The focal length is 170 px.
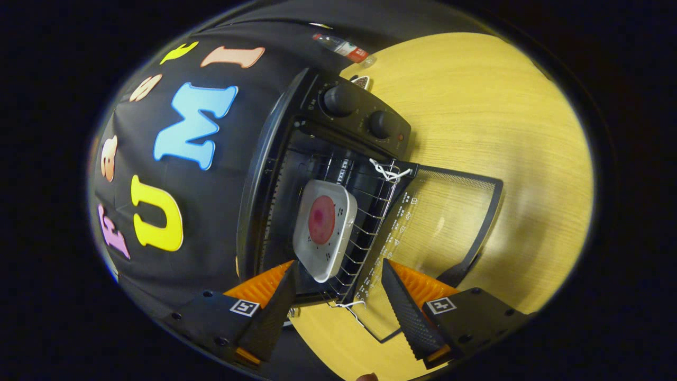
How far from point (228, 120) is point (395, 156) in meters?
0.577

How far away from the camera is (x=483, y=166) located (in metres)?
0.148

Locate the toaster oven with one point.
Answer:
(317, 159)

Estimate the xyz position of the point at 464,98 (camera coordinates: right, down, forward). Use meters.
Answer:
(0.178, -0.167, 0.163)

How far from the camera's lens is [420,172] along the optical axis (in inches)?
7.30

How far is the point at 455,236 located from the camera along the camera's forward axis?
0.161 meters

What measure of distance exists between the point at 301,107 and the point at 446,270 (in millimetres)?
239

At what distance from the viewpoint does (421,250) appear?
0.624 ft

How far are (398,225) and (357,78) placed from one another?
0.470 metres

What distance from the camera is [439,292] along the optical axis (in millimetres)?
80

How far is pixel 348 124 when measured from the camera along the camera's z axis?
160 millimetres

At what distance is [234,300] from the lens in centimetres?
6.3

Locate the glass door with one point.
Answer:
(449, 222)

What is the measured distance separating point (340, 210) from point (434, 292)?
0.146 m

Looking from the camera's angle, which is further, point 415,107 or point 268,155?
point 415,107

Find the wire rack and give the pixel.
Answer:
[370, 211]

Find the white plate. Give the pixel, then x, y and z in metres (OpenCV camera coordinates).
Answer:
(324,233), at (-0.024, 0.054, 0.224)

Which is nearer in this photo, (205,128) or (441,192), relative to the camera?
(441,192)

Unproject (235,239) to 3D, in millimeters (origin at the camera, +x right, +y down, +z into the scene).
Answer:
(-408, 185, 550)

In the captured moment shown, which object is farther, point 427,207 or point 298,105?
point 427,207

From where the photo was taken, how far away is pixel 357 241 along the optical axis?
235 millimetres
